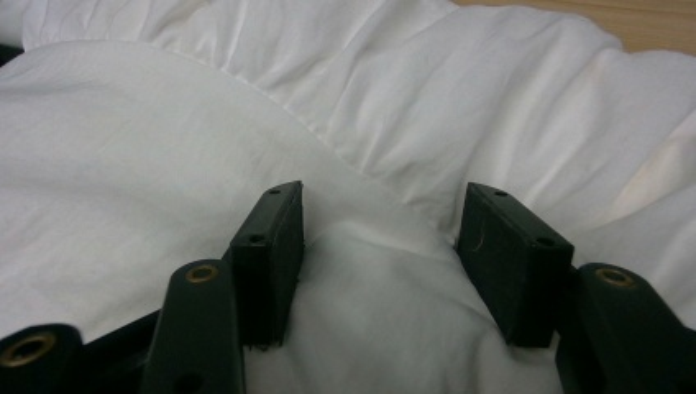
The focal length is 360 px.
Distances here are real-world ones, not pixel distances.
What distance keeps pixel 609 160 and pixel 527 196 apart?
0.129 feet

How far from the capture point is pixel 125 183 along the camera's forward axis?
17.3cm

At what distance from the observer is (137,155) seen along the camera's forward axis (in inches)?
7.15

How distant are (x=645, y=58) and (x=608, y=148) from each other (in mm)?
55

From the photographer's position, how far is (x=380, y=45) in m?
0.186

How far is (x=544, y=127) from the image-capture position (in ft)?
0.500

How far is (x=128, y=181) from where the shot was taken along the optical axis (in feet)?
0.571

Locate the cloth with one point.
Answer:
(411, 99)

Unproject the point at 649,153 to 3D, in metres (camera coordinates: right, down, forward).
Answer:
(0.116, -0.017, 0.136)

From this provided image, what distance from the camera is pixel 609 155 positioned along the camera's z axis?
0.141m

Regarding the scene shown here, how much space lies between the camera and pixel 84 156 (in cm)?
18.2

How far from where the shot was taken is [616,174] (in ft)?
0.449

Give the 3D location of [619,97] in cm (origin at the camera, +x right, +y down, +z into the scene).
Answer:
(11.6, -4.2, 15.1)

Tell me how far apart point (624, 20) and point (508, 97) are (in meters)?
0.090
